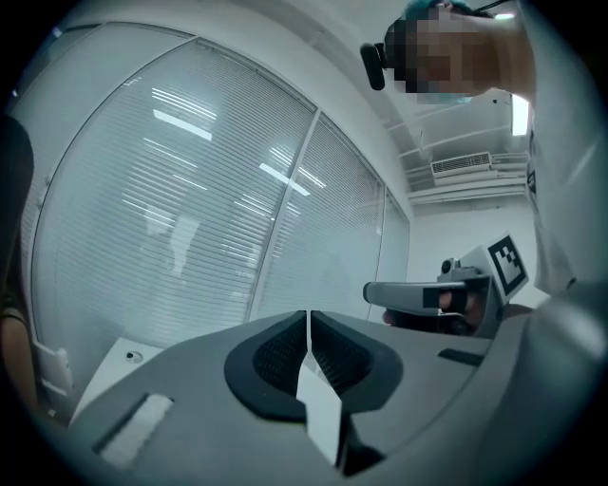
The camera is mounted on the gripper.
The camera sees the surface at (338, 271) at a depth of 36.0in.
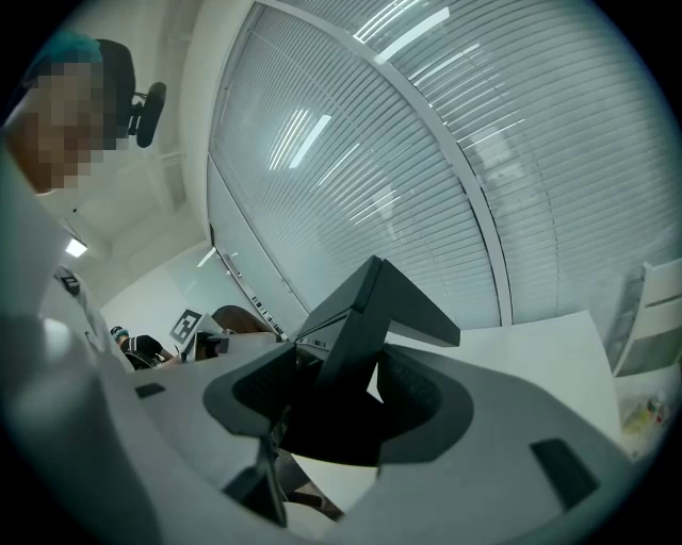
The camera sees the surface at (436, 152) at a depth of 11.4in.
